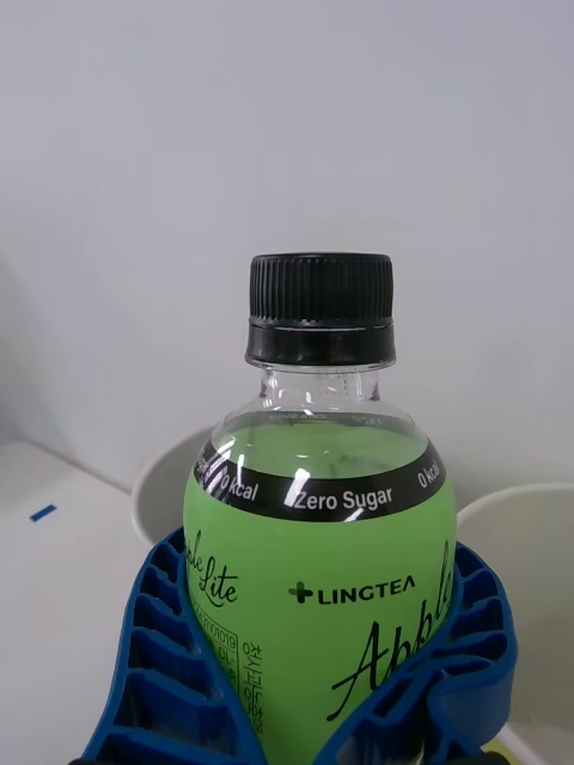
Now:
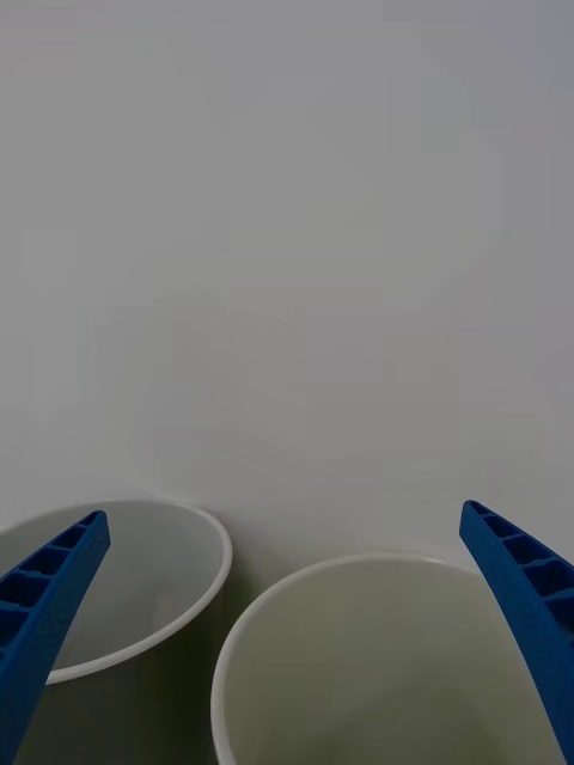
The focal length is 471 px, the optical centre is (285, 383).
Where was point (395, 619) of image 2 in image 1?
out of view
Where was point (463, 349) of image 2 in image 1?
out of view
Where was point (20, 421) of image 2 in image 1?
[193, 318]
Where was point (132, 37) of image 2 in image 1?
out of view
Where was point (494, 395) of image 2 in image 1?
out of view
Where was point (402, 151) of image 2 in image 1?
out of view
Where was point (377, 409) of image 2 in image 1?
out of view
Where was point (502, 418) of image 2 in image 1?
out of view
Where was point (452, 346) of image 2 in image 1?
out of view
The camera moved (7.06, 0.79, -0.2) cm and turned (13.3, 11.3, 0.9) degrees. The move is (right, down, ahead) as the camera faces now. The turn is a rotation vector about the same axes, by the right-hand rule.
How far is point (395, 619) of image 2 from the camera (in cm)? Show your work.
Same point in image 1: out of view, so can't triangulate
Depth by eye: about 30.7 cm
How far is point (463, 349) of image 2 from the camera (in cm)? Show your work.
Same point in image 1: out of view, so can't triangulate
Depth by eye: about 28.5 cm
